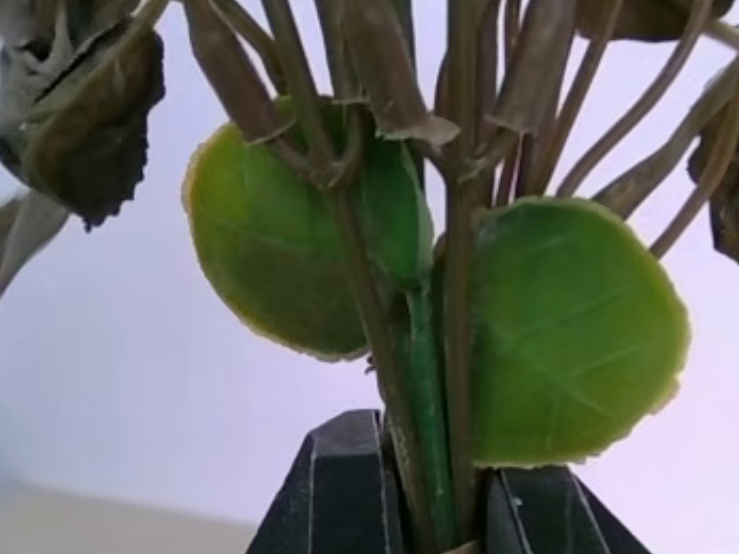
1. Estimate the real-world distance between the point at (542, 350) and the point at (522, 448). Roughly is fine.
0.01 meters
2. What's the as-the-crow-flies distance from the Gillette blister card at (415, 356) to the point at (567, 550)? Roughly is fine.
I don't see a Gillette blister card.
